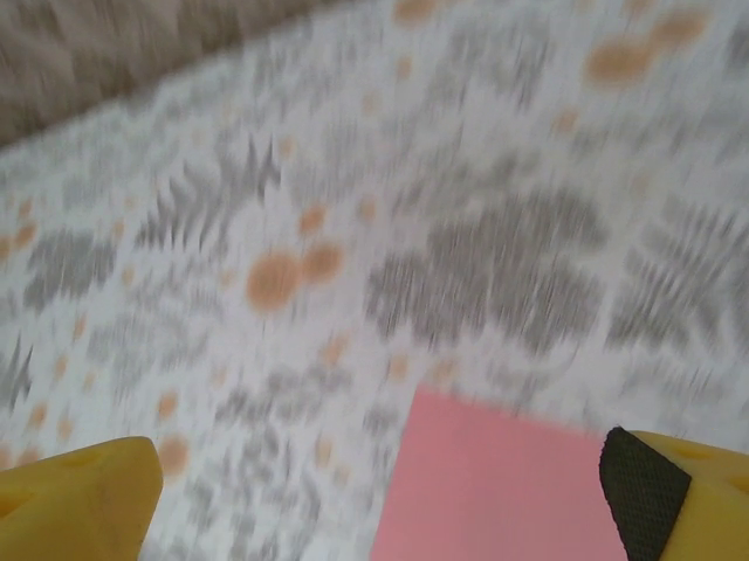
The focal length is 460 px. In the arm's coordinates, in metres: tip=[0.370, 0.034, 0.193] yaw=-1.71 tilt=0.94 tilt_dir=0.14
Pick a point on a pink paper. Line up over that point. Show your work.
Pink paper: at (489, 485)
Where the gripper would land: (498, 479)
Offset right in the image: about -0.006 m
Offset up in the image: about -0.003 m
Image right, in the arm's axes = (cos(yaw), sin(yaw)) = (cos(-1.71), sin(-1.71)) = (-0.139, -0.990)
Image up, in the arm's axes = (-sin(yaw), cos(yaw)) = (0.990, -0.139)
Move = offset right * image right + offset up * image up = -0.006 * (-0.139, -0.990) + (-0.003) * (0.990, -0.139) = (-0.002, 0.006) m
New position = tip + move = (0.370, 0.034) + (-0.002, 0.006) = (0.368, 0.040) m
Distance to move = sqrt((-0.002)^2 + 0.006^2) = 0.006 m
Already lined up (within 0.02 m)? 0.006 < 0.02, so yes
